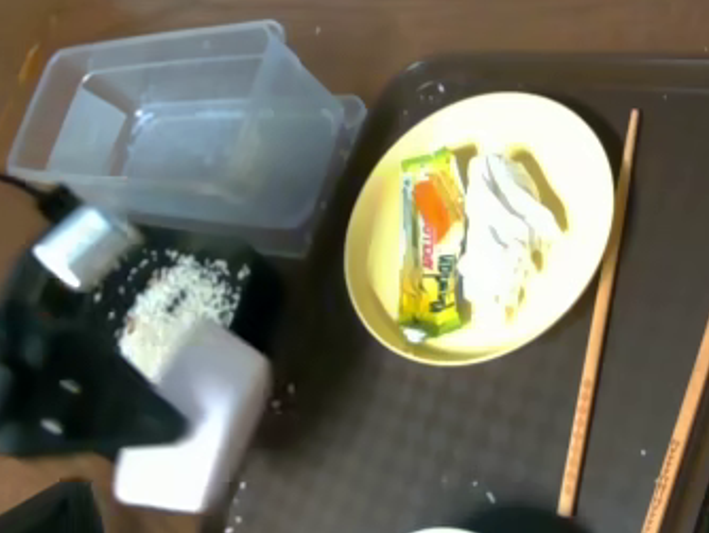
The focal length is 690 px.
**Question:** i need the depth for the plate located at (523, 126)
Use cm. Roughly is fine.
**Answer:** approximately 45 centimetres

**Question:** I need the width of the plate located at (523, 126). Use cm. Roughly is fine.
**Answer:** approximately 19 centimetres

